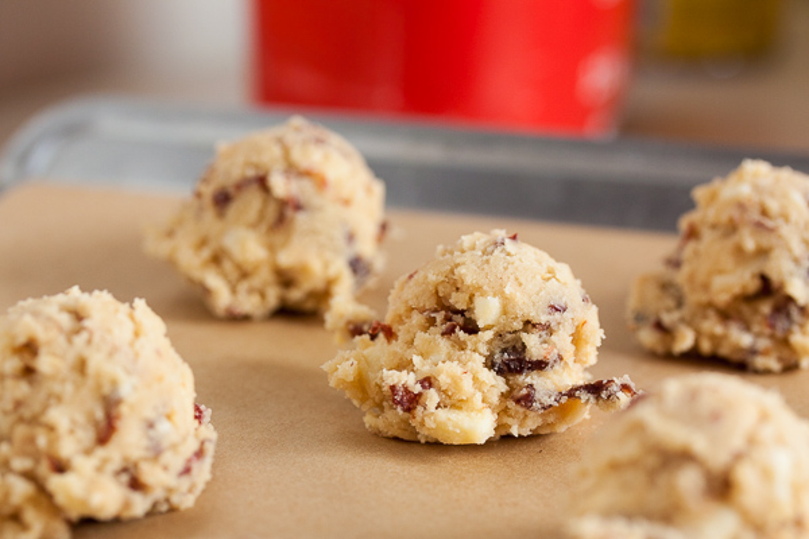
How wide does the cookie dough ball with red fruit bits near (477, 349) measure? 44 millimetres
